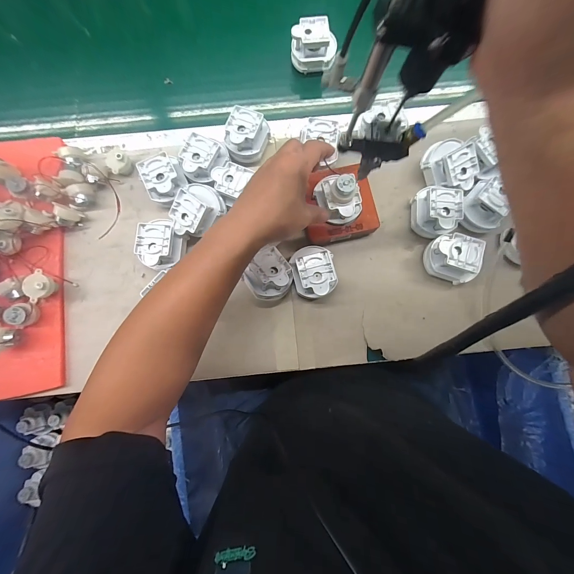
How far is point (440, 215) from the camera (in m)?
0.349
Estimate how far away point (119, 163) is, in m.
0.384
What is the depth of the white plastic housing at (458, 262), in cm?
36.5
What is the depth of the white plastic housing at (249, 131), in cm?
39.3
